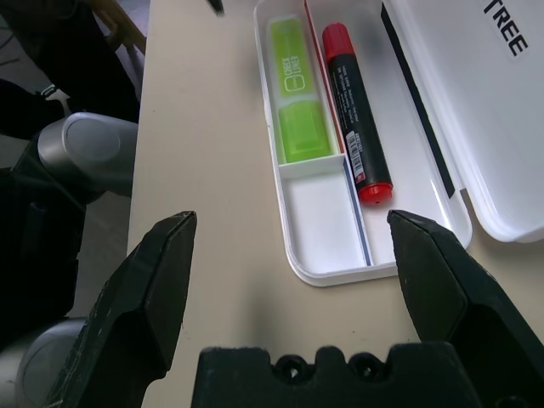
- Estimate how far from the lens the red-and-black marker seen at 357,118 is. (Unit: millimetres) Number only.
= 179
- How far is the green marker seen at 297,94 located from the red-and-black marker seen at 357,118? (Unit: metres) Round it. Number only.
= 0.04
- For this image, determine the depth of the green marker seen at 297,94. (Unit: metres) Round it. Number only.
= 0.19
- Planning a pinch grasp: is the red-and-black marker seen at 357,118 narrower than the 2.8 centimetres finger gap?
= Yes.
